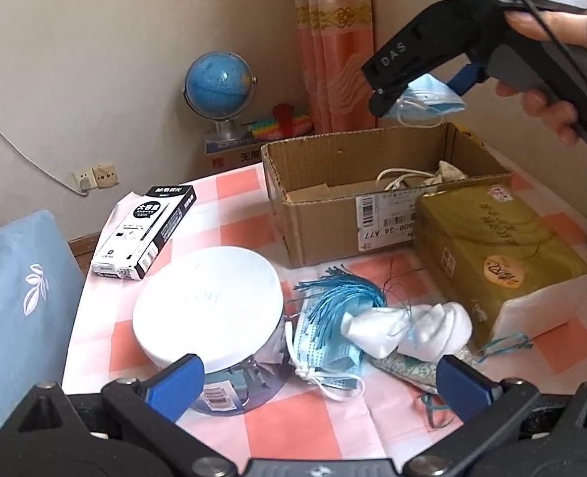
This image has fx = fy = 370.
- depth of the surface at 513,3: 14.3 cm
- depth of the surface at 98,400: 8.4 cm
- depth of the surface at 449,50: 19.3 cm
